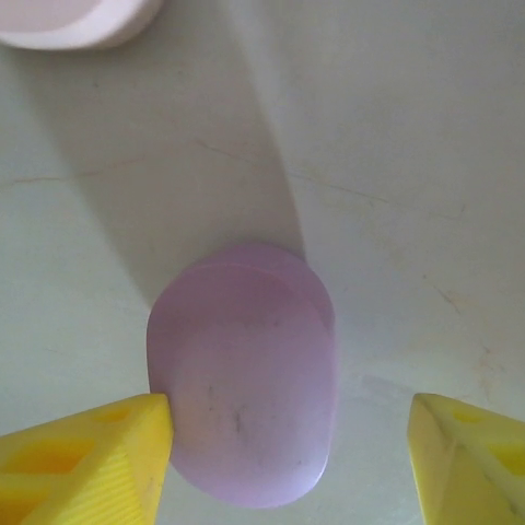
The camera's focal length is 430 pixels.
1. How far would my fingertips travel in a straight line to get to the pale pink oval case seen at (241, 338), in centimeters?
around 2.3 cm
